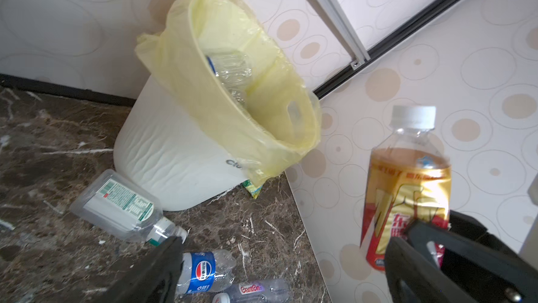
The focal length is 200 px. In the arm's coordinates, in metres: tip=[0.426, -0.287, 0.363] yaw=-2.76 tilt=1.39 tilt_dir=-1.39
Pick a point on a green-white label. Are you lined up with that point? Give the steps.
Green-white label: pixel (113, 190)
Going straight down, the gripper lands: below the picture
Error right in the picture ≈ -0.046 m
Error up in the picture ≈ 0.134 m
Picture right, in the arm's axes = (cos(yaw), sin(yaw)) = (cos(-2.76), sin(-2.76)) = (-0.928, -0.372)
Picture up, in the arm's axes = (-sin(yaw), cos(yaw)) = (0.372, -0.928)
Move = error right × picture right + error up × picture up = -0.046 × (-0.928, -0.372) + 0.134 × (0.372, -0.928) = (0.093, -0.107) m
Target = tip + move = (0.426, -0.287) + (0.093, -0.107) = (0.519, -0.394) m
Distance to move = √(0.093² + (-0.107)²) = 0.142 m
Lined up (within 0.02 m)? 0.142 ≥ 0.02, so no
